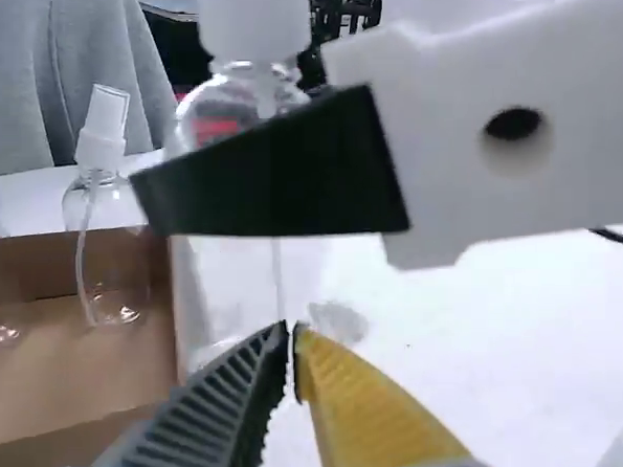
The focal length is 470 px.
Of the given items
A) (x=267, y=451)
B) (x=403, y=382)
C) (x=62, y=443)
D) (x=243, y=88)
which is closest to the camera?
(x=243, y=88)

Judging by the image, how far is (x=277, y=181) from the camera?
8.1 cm

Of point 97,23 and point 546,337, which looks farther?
point 97,23

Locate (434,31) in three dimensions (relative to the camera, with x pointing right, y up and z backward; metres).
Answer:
(0.016, 0.027, -0.062)

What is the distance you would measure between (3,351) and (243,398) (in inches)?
9.95

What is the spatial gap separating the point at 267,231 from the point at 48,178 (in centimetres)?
46.7

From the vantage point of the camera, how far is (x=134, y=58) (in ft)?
1.66

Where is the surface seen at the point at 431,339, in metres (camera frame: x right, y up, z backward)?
(0.084, -0.074, -0.326)

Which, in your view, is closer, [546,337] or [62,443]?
[62,443]

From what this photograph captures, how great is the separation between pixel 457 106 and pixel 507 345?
30.7cm

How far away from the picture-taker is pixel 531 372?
1.013 ft

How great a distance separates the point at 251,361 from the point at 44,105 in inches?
18.06

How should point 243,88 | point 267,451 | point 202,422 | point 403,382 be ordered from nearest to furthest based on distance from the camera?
point 202,422, point 243,88, point 267,451, point 403,382

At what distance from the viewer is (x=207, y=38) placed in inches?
4.32

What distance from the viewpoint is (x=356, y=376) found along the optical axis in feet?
0.36

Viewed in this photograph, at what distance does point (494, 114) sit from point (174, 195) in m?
0.06

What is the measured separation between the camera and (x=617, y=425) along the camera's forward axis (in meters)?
0.28

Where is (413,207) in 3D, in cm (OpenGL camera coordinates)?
(1.5, 0.4, -7.2)

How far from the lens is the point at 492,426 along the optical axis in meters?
0.27

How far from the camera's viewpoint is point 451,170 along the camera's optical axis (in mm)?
67

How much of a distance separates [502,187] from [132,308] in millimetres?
298

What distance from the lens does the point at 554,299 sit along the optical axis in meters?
0.38

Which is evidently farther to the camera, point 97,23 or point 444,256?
point 97,23
